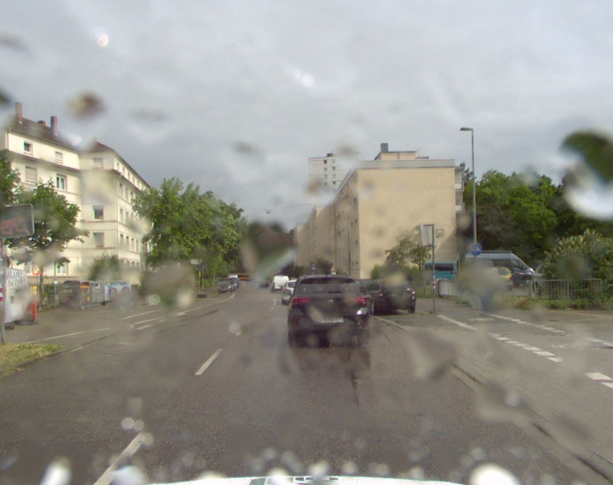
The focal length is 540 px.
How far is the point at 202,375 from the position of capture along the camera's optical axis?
8.25 metres

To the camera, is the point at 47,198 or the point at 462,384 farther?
the point at 47,198

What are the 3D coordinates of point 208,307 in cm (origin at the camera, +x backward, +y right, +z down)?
(-2793, -512, 337)

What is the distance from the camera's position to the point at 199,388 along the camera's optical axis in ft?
24.1

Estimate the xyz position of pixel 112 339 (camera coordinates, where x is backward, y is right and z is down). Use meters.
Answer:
(-14.27, -5.21, 2.57)

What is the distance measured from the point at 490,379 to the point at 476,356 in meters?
2.20

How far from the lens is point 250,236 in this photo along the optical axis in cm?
7549

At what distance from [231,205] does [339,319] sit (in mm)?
67628

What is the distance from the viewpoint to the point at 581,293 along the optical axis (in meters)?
21.3

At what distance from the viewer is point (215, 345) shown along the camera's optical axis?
11.7 m

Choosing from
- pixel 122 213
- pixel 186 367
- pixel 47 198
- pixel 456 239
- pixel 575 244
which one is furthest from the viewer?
pixel 456 239

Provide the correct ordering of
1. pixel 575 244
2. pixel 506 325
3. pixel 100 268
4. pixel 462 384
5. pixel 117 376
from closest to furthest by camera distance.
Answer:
pixel 462 384
pixel 117 376
pixel 506 325
pixel 575 244
pixel 100 268

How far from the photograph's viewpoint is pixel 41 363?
1011 centimetres

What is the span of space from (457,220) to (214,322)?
56.6m

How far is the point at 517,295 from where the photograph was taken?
21798 millimetres

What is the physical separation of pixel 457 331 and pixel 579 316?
5404 millimetres

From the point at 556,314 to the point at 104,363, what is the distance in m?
14.5

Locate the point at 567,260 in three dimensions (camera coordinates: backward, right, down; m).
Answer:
(-21.52, 10.09, 0.72)

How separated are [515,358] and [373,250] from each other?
60.3m

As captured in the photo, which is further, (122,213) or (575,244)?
(122,213)

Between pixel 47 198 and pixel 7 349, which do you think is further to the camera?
pixel 47 198

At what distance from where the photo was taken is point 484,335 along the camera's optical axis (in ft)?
42.0

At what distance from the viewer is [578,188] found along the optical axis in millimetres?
71892
